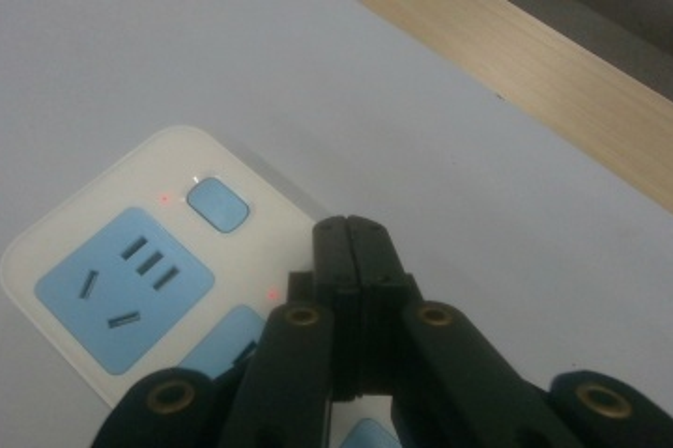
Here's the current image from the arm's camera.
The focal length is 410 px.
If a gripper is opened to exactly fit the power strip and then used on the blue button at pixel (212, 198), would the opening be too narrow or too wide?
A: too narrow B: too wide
B
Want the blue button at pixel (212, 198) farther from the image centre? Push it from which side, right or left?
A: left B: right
B
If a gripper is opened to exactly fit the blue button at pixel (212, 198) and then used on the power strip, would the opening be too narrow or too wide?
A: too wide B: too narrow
B
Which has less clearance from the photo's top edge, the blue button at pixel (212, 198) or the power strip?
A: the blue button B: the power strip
A
